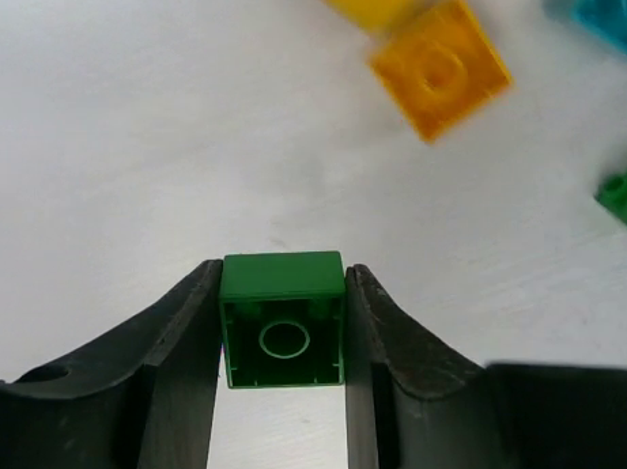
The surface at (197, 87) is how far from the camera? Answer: 17.1 cm
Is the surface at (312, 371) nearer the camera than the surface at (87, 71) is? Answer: yes
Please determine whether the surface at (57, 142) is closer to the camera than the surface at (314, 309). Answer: no
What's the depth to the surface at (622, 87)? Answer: 17.5 cm
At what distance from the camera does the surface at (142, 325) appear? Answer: 9.8 cm
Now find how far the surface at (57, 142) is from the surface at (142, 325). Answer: 11.0 cm
